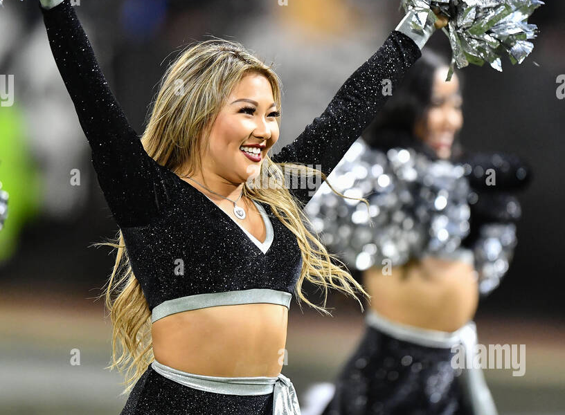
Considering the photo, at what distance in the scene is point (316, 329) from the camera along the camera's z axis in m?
8.98

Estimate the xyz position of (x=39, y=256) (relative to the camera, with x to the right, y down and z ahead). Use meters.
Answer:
(-1.10, 0.22, 8.88)

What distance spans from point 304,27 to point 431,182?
1.32 metres

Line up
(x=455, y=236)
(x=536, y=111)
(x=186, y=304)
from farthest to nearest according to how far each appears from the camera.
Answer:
(x=536, y=111)
(x=455, y=236)
(x=186, y=304)

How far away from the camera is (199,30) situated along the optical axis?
889cm

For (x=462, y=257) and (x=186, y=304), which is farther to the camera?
(x=462, y=257)

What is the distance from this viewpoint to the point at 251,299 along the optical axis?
383cm

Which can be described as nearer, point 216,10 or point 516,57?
point 516,57

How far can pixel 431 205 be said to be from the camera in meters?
7.88

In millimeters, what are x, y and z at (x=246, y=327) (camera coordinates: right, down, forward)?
(-70, 232, 3795)

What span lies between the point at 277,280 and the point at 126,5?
512 centimetres

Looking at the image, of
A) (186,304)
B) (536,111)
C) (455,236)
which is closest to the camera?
(186,304)

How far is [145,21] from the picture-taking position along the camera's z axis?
29.1 ft

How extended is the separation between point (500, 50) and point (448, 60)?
4.65 meters

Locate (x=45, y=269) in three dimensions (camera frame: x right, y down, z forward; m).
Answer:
(-1.07, 0.28, 8.88)

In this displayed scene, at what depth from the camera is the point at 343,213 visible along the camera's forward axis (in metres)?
7.93

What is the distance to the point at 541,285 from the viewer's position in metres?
9.27

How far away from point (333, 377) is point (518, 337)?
2.95ft

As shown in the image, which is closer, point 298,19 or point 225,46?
point 225,46

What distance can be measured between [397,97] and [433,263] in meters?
0.72

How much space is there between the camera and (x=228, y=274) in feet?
12.4

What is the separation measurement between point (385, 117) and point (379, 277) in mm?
716

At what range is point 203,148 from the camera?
4028 mm
